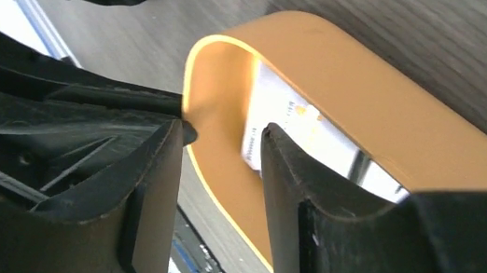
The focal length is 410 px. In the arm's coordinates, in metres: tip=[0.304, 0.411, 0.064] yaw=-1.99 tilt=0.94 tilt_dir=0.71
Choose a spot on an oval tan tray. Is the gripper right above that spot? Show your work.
Oval tan tray: pixel (434, 151)
Going straight down, the gripper lands at: (277, 99)
Offset right in the picture ≈ 0.066 m
Offset up in the picture ≈ 0.017 m (measured in the arm's xy plane; from this camera angle, the point appears below the landing spot)
Picture right, in the arm's axes = (cos(yaw), sin(yaw)) = (cos(-1.99), sin(-1.99)) = (-0.407, -0.913)
Picture up, in the arm's axes = (-sin(yaw), cos(yaw)) = (0.913, -0.407)
Move = offset right × picture right + offset up × picture up = 0.066 × (-0.407, -0.913) + 0.017 × (0.913, -0.407) = (-0.011, -0.067) m
New position = tip + move = (0.304, 0.411) + (-0.011, -0.067) = (0.293, 0.344) m
Distance to move = √((-0.011)² + (-0.067)²) = 0.068 m
Lined up (within 0.02 m)? 0.068 ≥ 0.02, so no
